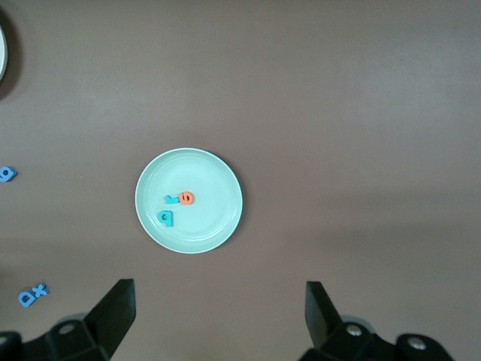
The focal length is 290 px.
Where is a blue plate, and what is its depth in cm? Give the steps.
Position in the image: (204, 223)
Opposite edges: (135, 200), (242, 200)
Size in the image = 242 - 135 = 107 px
True size ~ 19.8 cm
Distance from the camera = focal length * true size / size in the image = 290 * 19.8 / 107 = 53.7 cm
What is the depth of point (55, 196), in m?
0.57
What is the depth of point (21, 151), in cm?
55.7
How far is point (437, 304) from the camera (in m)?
0.57
